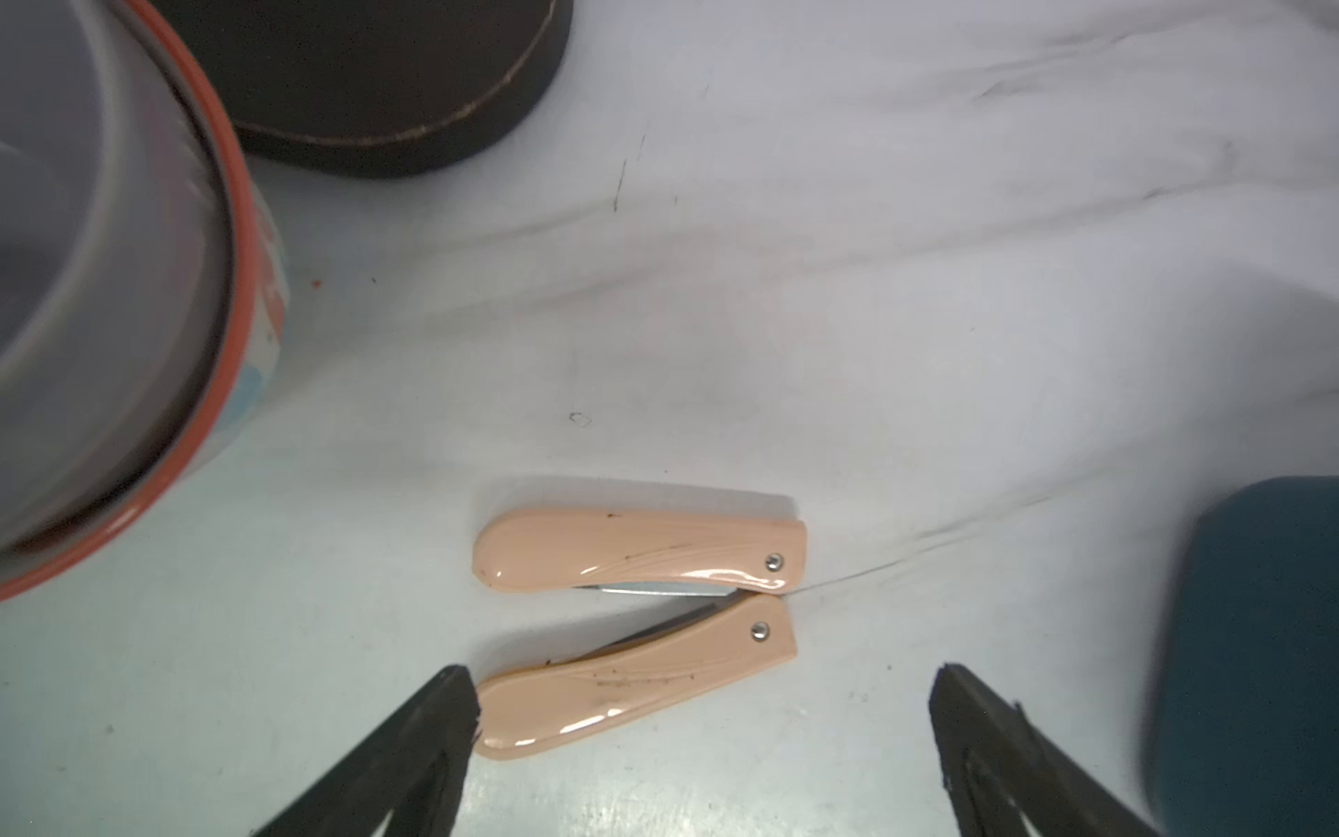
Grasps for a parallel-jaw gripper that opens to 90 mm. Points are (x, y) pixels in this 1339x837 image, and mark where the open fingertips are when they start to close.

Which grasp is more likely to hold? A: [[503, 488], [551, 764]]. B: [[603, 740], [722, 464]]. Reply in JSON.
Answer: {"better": "A", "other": "slips"}

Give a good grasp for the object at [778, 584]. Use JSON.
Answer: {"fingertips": [[642, 467], [661, 747]]}

